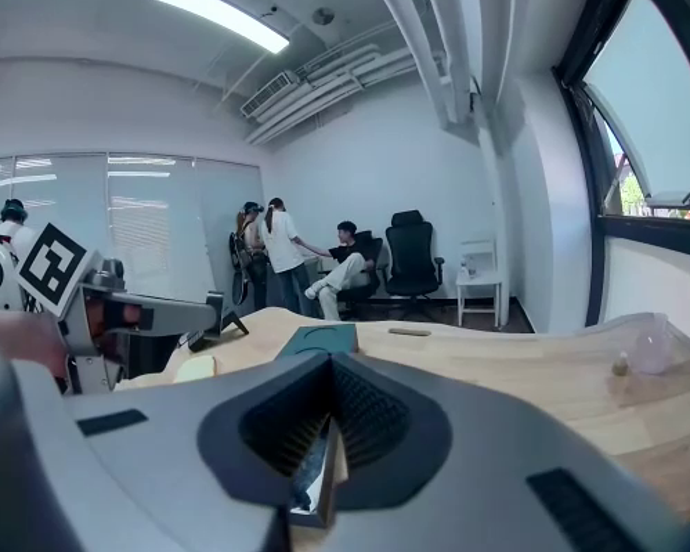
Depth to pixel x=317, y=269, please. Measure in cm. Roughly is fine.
~305cm
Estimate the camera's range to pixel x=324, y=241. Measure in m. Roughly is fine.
~3.03m
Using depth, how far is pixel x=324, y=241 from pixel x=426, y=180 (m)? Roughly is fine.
~1.62m
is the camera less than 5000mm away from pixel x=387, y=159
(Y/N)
Y
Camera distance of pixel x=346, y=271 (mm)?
~1917mm
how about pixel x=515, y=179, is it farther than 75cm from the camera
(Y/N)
Y
